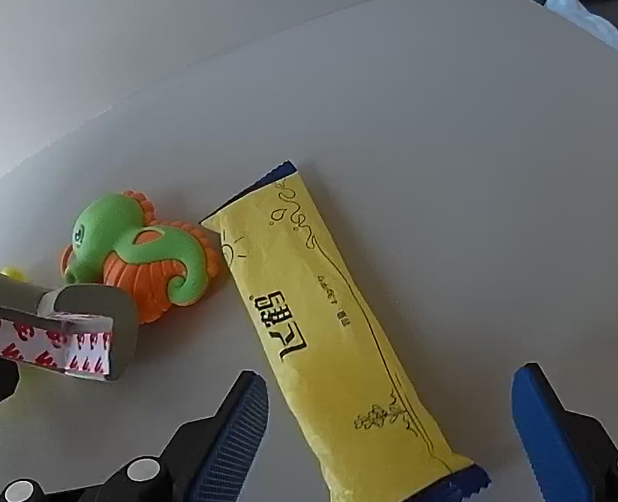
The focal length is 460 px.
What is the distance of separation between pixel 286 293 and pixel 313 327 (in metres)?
0.02

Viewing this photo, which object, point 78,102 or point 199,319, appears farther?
point 78,102

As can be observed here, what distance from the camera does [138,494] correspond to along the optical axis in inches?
2.77

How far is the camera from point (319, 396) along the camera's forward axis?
13.0 cm

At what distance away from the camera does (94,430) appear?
0.16 metres

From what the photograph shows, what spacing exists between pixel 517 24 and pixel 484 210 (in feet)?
0.57

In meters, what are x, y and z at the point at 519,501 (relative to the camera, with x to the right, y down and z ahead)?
(0.063, 0.079, 0.117)

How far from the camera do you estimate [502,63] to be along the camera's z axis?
0.24m

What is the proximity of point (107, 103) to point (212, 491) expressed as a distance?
0.28m

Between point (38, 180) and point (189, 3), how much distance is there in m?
0.15

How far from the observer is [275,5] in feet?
0.95

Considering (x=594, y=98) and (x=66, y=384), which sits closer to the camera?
(x=66, y=384)

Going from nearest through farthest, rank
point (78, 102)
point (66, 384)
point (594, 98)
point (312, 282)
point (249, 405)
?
point (249, 405) < point (312, 282) < point (66, 384) < point (594, 98) < point (78, 102)

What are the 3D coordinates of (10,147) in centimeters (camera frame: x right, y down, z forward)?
(-21.7, -7.3, 27.3)

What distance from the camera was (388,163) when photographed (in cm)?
20.7

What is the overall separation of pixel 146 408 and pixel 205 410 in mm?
26

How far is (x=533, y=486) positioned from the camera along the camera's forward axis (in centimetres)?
11.8

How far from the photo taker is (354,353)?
0.14 meters

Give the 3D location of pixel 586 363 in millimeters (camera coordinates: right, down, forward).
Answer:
(95, 40, 136)

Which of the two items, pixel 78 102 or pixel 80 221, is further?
pixel 78 102

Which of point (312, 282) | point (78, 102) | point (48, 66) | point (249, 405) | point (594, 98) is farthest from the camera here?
point (78, 102)

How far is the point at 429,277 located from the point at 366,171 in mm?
63

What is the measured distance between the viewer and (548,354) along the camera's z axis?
142 millimetres
